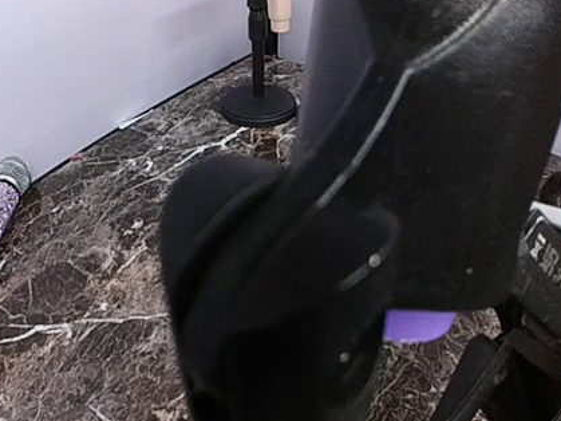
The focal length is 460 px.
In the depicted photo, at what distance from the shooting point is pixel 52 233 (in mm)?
458

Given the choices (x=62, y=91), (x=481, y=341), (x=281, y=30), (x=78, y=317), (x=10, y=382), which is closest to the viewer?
(x=481, y=341)

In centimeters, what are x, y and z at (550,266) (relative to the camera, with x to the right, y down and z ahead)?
(7.1, 1.4, 10.6)

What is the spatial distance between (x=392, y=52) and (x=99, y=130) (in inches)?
25.03

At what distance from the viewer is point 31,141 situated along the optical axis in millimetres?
523

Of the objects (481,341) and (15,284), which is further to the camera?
(15,284)

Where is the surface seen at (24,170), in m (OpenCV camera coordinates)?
(-0.309, -0.050, 0.496)

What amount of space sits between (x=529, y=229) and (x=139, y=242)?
40.6cm

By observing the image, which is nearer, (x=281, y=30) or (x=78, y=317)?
(x=78, y=317)

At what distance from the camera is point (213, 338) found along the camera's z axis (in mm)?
45

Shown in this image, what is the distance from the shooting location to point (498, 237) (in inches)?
2.28

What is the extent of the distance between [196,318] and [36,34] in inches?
21.88

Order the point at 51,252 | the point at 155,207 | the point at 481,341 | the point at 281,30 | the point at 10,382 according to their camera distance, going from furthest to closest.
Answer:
the point at 281,30 → the point at 155,207 → the point at 51,252 → the point at 10,382 → the point at 481,341

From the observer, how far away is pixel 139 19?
1.959 feet

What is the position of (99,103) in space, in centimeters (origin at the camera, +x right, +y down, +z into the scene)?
(-25.2, -15.1, 59.9)

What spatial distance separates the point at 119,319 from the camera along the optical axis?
0.379 meters

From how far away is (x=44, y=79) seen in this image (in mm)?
507

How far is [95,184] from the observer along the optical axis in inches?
20.52

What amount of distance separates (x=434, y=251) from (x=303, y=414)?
0.086 ft

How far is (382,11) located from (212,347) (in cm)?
4.2

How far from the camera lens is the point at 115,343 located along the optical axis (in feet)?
1.180

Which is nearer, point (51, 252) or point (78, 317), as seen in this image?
point (78, 317)

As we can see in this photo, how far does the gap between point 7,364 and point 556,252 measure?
404 mm
